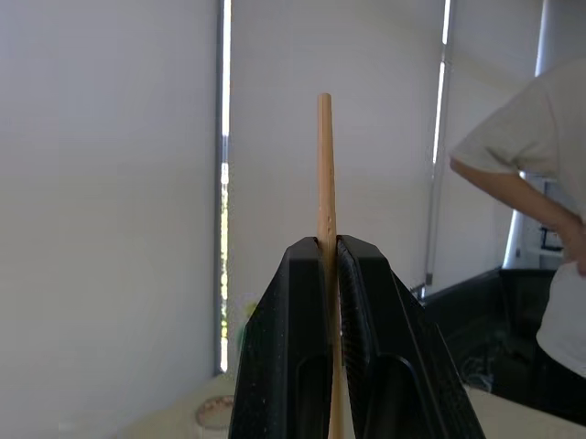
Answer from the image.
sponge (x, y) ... Not visible.
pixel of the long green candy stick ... No long green candy stick in this image.
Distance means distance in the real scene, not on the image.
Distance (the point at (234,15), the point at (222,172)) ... 336 millimetres.
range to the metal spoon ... Not found.
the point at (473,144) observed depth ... 838 millimetres.
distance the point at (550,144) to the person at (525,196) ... 122 millimetres.
